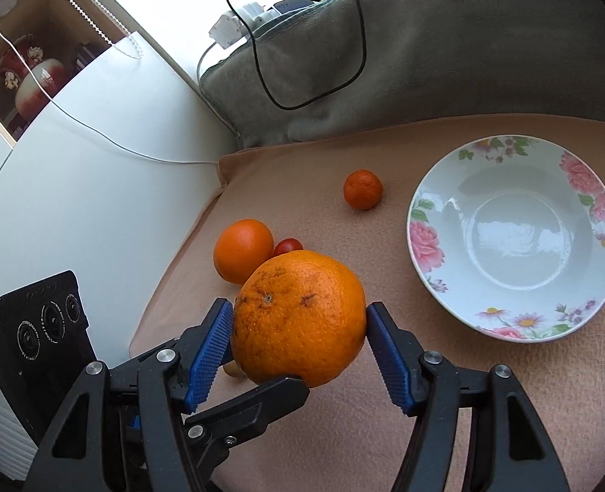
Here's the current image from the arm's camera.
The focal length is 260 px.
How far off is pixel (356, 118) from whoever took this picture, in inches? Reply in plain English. The range from the camera to pixel (356, 118) is 11.6 in.
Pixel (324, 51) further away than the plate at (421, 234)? Yes
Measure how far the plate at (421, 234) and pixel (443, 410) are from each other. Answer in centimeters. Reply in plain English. A straight line from the plate at (421, 234) to pixel (443, 410) would be 14.5 cm long.
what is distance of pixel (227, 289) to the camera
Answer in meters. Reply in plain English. In this image, the depth of pixel (227, 289) is roughly 0.307 m.
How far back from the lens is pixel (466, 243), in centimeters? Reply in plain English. The range from the camera to pixel (466, 243) is 17.1 cm.
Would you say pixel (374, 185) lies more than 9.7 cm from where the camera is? Yes
